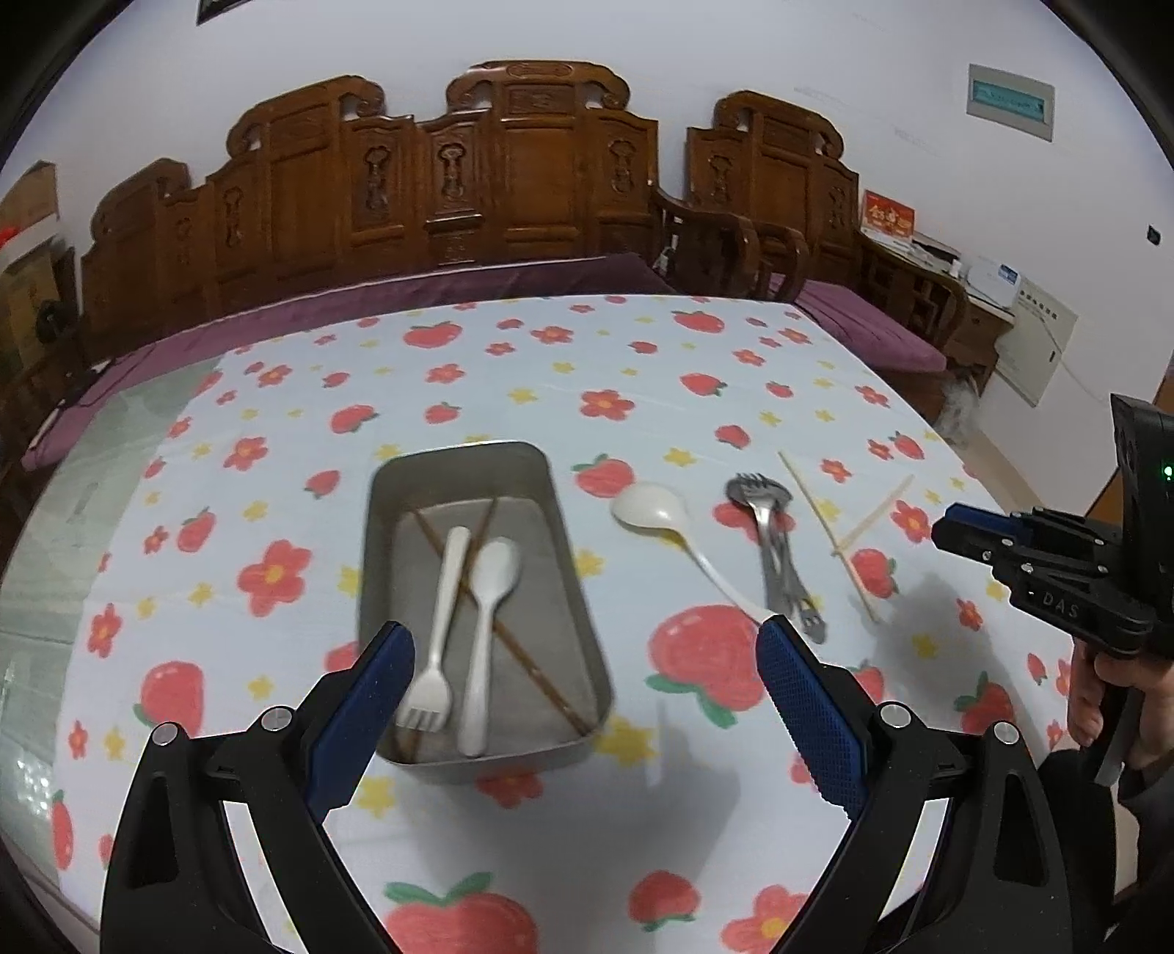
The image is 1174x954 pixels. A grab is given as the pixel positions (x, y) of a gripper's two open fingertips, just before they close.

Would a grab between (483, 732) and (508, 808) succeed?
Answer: Yes

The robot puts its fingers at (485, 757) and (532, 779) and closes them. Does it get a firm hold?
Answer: No

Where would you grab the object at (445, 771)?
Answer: [[501, 745], [515, 792]]

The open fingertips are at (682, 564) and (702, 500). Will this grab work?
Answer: No

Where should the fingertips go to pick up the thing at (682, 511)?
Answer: [[625, 555], [680, 486]]

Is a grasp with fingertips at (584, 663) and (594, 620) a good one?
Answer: No

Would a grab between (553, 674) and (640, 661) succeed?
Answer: Yes

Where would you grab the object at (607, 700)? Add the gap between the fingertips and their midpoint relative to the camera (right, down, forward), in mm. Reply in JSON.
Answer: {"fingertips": [[566, 645], [610, 636]], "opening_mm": 26, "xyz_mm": [1, 82, 252]}

